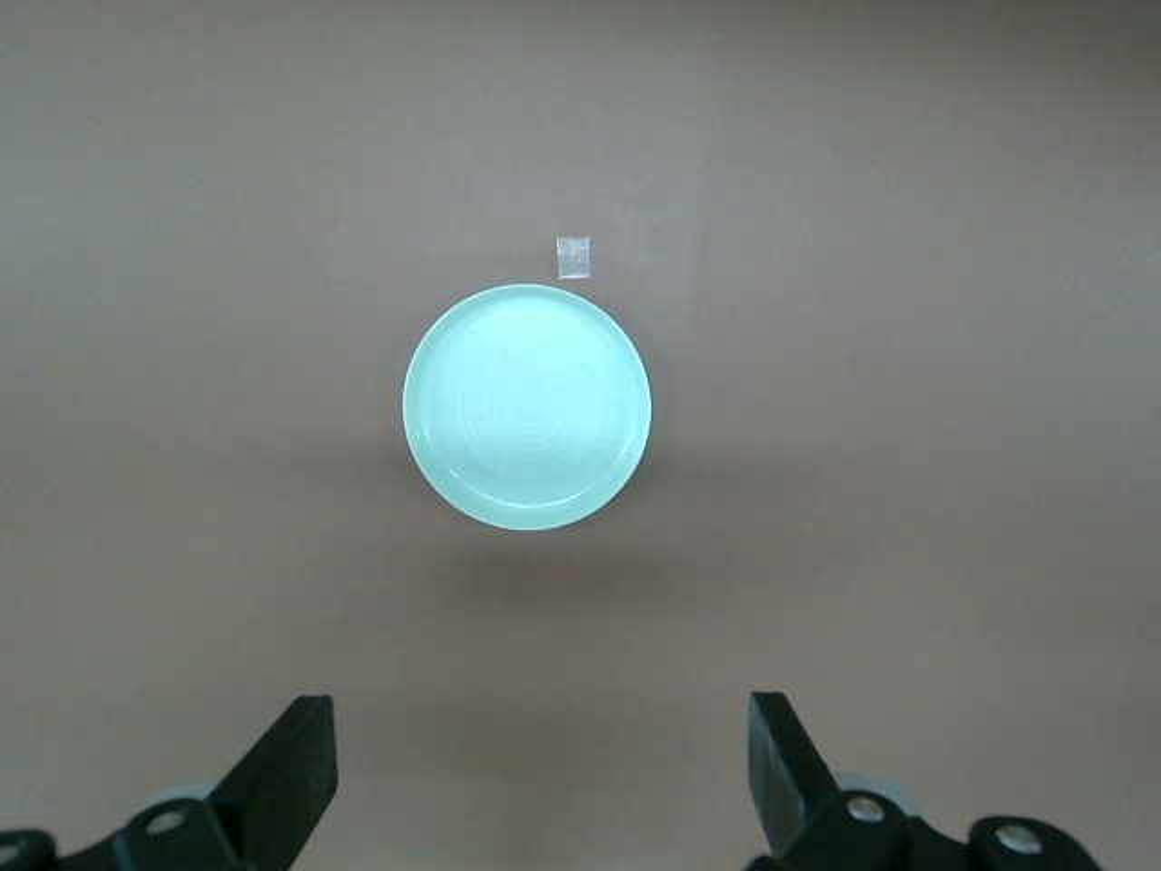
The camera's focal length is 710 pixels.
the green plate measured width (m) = 0.19
